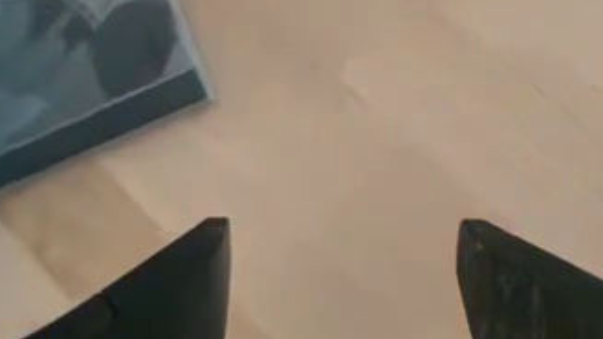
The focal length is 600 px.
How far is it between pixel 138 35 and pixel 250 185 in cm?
8.3

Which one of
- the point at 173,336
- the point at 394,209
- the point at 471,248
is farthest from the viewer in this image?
the point at 394,209

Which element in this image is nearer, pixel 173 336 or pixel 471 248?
pixel 173 336

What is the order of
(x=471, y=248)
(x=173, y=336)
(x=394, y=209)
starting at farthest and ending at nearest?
(x=394, y=209) → (x=471, y=248) → (x=173, y=336)

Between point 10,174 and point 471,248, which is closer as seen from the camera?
point 471,248

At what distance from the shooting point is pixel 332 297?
23.0 centimetres

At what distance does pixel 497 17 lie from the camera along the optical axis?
0.784ft

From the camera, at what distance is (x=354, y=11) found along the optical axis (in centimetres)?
24.6

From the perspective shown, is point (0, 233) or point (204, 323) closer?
point (204, 323)

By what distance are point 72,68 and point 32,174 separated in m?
0.049

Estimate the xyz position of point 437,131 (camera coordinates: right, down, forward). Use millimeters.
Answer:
(53, -15, 235)

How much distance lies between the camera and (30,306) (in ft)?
0.794

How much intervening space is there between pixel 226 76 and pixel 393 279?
10.6 cm

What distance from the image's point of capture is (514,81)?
0.235 meters

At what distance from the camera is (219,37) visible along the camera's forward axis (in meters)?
0.250

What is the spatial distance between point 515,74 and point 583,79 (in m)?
0.025

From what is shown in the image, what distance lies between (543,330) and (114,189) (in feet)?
0.661

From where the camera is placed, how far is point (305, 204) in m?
0.236

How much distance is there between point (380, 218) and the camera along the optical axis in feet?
0.763

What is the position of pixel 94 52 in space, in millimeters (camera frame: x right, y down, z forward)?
(-91, -51, 254)

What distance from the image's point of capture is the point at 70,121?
250 mm

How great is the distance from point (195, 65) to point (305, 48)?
0.047 metres

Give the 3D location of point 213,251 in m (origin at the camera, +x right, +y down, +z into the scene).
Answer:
(-0.014, 0.013, 0.095)
